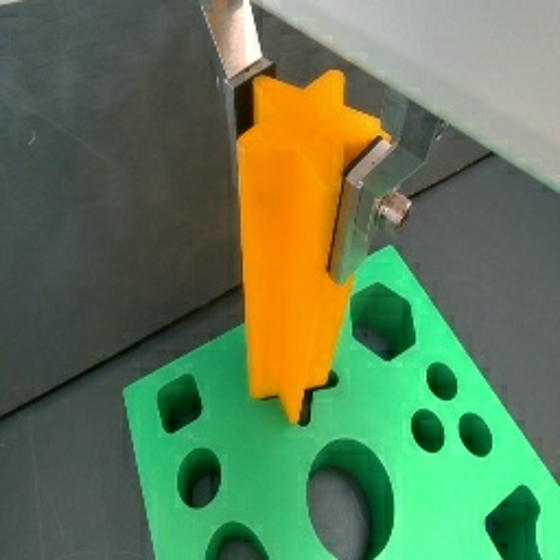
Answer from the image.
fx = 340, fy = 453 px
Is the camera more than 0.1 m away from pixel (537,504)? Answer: Yep.
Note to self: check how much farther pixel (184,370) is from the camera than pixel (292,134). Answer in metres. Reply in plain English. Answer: 0.113 m farther.
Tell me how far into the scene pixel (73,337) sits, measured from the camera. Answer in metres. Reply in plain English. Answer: About 0.267 m from the camera.
